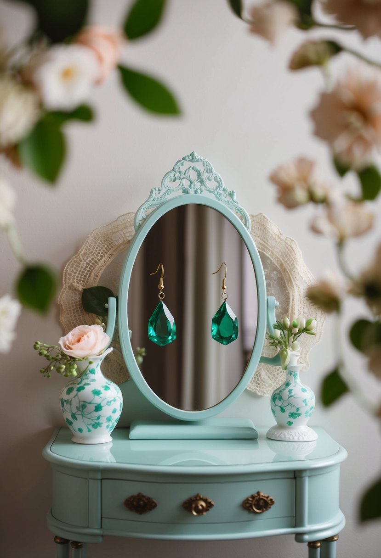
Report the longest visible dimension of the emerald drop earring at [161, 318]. Around 5.1 centimeters, longest side.
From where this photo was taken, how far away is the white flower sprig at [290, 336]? About 51.9 centimeters.
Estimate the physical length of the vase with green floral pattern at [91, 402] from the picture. That's around 4.9 centimeters.
